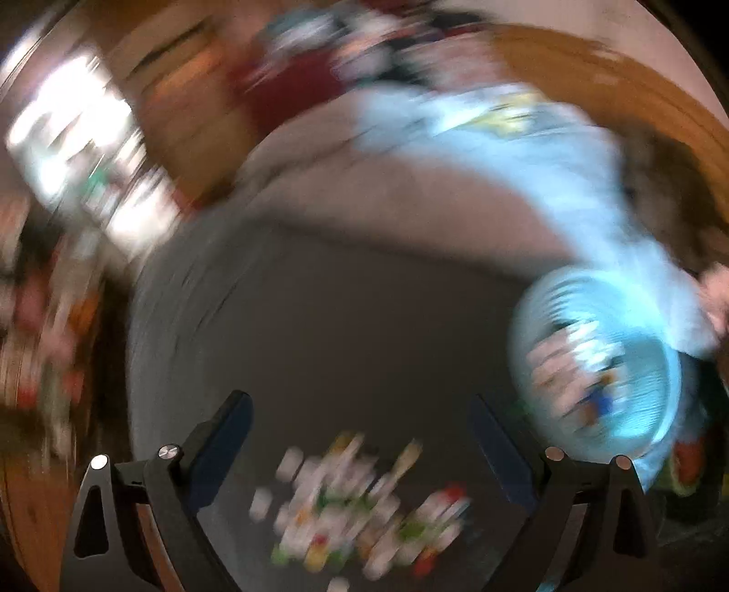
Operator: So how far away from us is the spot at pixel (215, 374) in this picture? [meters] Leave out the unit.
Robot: 0.535
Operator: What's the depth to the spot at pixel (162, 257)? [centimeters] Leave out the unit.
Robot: 82.4
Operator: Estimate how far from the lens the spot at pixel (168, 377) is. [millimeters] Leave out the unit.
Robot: 549
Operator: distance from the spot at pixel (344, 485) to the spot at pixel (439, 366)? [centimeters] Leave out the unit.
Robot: 26.0
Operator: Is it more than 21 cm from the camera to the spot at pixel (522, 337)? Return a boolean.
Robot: true
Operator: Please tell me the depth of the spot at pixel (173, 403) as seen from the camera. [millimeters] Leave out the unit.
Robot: 509
